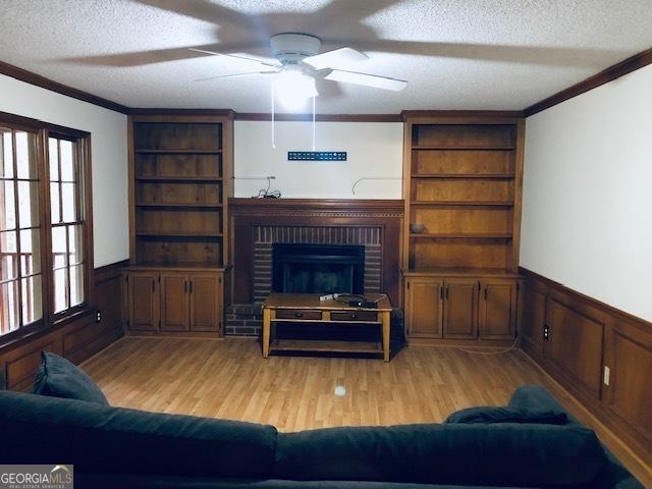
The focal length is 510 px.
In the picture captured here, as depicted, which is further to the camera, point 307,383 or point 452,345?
point 452,345

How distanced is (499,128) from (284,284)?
2845 mm

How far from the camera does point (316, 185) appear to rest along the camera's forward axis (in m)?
5.63

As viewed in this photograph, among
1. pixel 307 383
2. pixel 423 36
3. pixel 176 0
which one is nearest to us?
pixel 176 0

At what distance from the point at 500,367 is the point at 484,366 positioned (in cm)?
14

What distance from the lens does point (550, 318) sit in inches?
175

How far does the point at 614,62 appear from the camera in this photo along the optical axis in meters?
3.23

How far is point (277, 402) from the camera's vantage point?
12.5 ft

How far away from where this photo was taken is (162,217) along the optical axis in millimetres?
5738

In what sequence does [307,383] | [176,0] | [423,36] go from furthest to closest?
[307,383]
[423,36]
[176,0]

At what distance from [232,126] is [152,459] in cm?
450

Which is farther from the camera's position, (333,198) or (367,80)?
(333,198)

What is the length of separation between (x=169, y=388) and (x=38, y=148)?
6.91 feet

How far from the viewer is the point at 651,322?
2.95m

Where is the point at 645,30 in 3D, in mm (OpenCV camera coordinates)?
(1608, -1080, 2578)

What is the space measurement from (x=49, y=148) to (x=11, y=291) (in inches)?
47.5

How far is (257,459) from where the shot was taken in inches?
59.0

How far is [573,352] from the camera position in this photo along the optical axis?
3996mm

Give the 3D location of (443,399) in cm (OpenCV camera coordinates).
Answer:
(89, 117, 387)

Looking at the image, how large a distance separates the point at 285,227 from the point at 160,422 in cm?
408

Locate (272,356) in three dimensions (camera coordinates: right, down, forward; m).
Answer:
(-0.51, 1.06, 4.85)

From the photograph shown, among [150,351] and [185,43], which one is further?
[150,351]

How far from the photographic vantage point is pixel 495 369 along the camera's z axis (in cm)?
461
